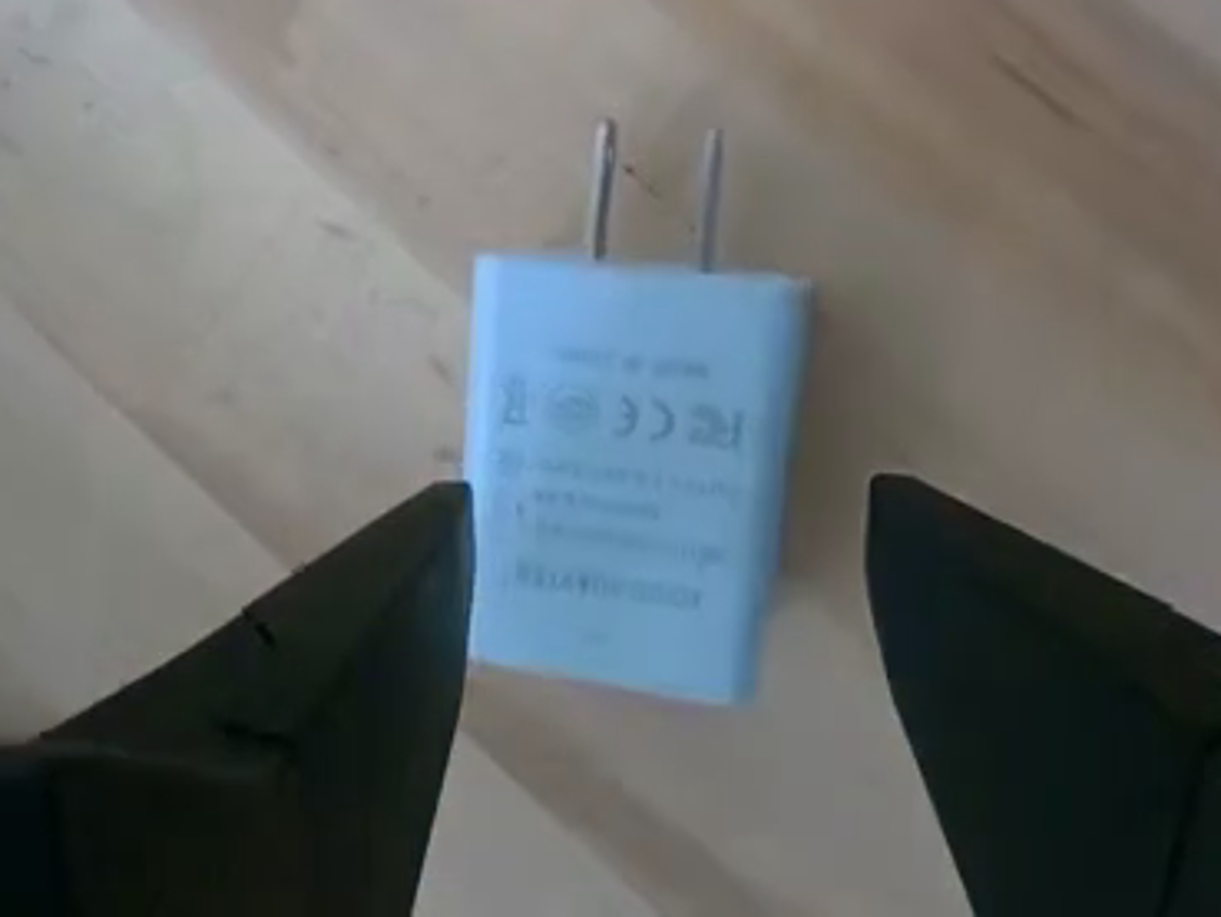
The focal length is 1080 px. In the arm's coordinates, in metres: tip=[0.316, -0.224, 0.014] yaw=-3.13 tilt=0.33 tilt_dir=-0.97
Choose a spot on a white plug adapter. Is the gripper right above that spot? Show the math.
White plug adapter: at (636, 471)
Spot straight below the gripper: (682, 508)
Gap right in the picture ~ -0.005 m
Gap up in the picture ~ 0.004 m
Picture right, in the arm's axes = (cos(yaw), sin(yaw)) = (cos(-3.13), sin(-3.13)) = (-1.000, -0.012)
Picture up, in the arm's axes = (-sin(yaw), cos(yaw)) = (0.012, -1.000)
Move = gap right * picture right + gap up * picture up = -0.005 * (-1.000, -0.012) + 0.004 * (0.012, -1.000) = (0.005, -0.004) m
Goal = tip + move = (0.316, -0.224) + (0.005, -0.004) = (0.321, -0.228) m
Length of the move = sqrt(0.005**2 + (-0.004)**2) = 0.006 m
Lined up (within 0.02 m)? 0.006 < 0.02, so yes
